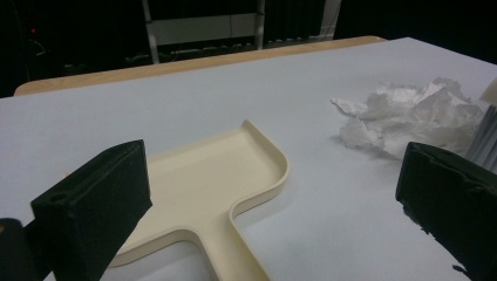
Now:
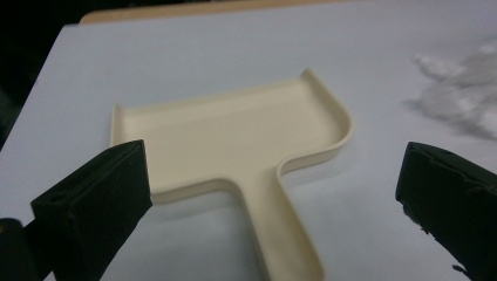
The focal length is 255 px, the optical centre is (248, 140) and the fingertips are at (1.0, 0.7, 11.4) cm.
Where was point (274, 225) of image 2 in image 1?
[234, 266]
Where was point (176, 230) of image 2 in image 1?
out of view
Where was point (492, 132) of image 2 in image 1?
[395, 154]
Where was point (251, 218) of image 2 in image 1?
[212, 263]
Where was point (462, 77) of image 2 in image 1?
[368, 113]
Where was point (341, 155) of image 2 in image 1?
[283, 191]
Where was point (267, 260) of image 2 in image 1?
out of view
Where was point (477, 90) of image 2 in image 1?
[378, 123]
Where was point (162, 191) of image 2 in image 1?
[123, 251]
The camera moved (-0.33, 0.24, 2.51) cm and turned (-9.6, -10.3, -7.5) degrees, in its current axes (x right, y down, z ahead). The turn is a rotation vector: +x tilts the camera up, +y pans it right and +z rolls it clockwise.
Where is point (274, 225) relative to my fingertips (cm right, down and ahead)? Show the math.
In image 1: (234, 266)
Lens distortion: small
Corrected for the turn = (234, 266) rotated by (9.6, 10.3, 7.5) degrees = (267, 217)
Disparity in y = 217 − 225 = -8 px, too small to triangulate
Estimated depth ≈ 15.3 cm
Right of the camera = (x − centre x) × depth ÷ focal length = (274 − 248) × 15.3 ÷ 255 = 1.6 cm
Down from the camera = (y − centre y) × depth ÷ focal length = (225 − 140) × 15.3 ÷ 255 = 5.1 cm
Offset = (right, down, depth) − fingertips = (1.6, 5.1, 15.3) − (1.0, 0.7, 11.4) = (0.6, 4.4, 3.9) cm
If I closed now, would that point be between the fingertips? no
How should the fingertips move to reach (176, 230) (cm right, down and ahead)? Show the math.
In image 1: out of view, so can't triangulate
Estimated depth ≈ 15.3 cm
Right of the camera = (x − centre x) × depth ÷ focal length = (176 − 248) × 15.3 ÷ 255 = -4.3 cm
Down from the camera = (y − centre y) × depth ÷ focal length = (230 − 140) × 15.3 ÷ 255 = 5.4 cm
Offset = (right, down, depth) − fingertips = (-4.3, 5.4, 15.3) − (1.0, 0.7, 11.4) = (-5.3, 4.7, 3.9) cm
If I closed now, would that point be between the fingertips? no
